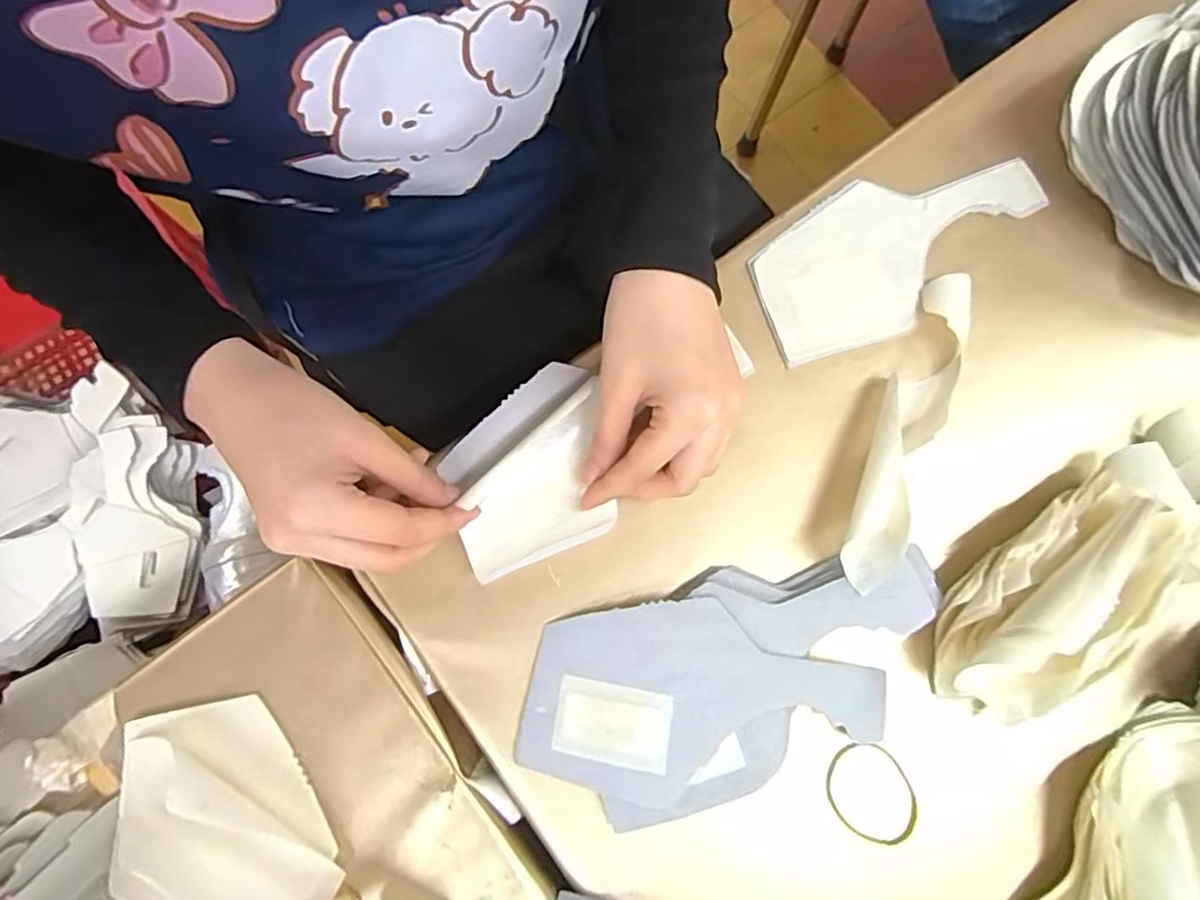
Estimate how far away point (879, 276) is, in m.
0.363
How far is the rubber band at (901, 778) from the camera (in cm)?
30.8
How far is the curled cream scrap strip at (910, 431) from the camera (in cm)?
33.0
